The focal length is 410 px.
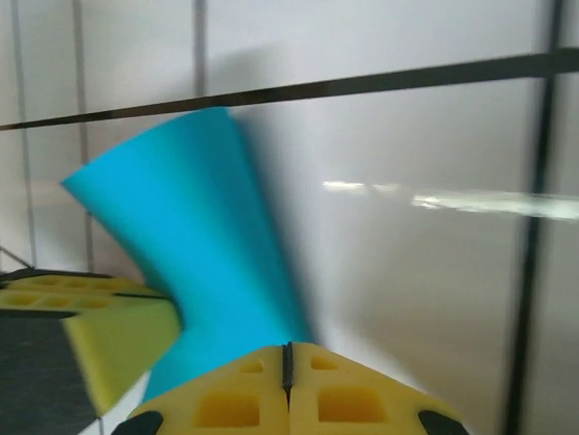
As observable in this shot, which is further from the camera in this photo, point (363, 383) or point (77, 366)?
point (77, 366)

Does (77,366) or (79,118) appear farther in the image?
(79,118)

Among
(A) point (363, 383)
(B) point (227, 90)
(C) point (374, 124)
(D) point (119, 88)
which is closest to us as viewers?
(A) point (363, 383)

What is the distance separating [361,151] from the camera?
0.315 feet

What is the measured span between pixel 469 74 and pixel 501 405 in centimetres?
6.5

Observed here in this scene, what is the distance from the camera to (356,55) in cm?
9.4

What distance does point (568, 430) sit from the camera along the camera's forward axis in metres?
0.074

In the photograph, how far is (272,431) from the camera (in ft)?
0.193

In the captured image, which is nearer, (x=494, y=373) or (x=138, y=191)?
(x=494, y=373)

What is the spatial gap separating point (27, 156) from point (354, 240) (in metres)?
0.258

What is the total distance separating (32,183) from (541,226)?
0.948ft

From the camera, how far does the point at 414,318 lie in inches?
3.61

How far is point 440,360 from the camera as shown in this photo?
0.290ft

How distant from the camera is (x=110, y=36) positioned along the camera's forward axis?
173 mm

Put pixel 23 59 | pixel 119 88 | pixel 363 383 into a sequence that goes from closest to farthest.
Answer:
pixel 363 383, pixel 119 88, pixel 23 59

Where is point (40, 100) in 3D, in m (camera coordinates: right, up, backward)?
(-0.149, 0.070, -0.240)

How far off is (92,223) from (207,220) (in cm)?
12.4

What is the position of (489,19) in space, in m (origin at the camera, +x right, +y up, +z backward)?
(0.037, 0.036, -0.075)

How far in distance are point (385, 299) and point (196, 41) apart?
10.1cm

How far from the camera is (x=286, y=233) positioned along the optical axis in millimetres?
115

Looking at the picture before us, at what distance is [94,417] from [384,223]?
0.112m

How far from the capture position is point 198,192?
105 mm

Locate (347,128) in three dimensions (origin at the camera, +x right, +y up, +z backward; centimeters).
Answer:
(1.4, 2.1, -9.8)
